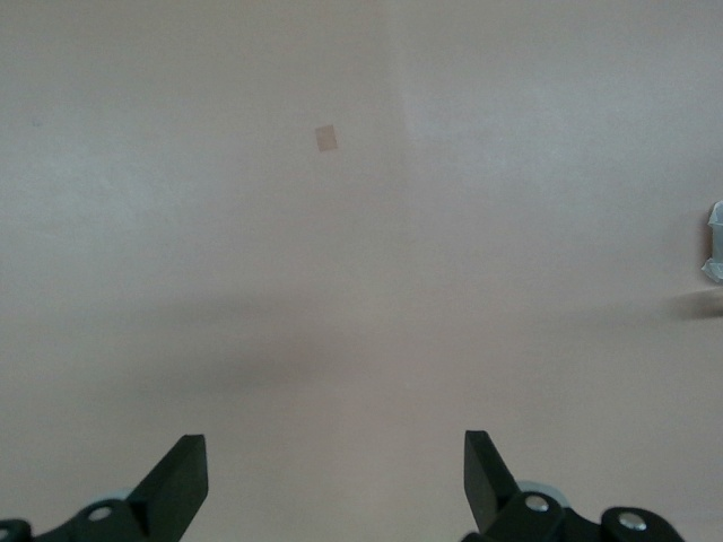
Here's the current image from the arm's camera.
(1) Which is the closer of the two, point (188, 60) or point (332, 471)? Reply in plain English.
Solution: For point (188, 60) versus point (332, 471), closer to the camera is point (188, 60).
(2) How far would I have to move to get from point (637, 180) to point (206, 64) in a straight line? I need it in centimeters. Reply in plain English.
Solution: The distance from point (637, 180) to point (206, 64) is 55.3 cm.
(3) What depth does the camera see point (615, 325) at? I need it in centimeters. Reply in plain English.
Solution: The estimated depth of point (615, 325) from the camera is 57.2 cm.
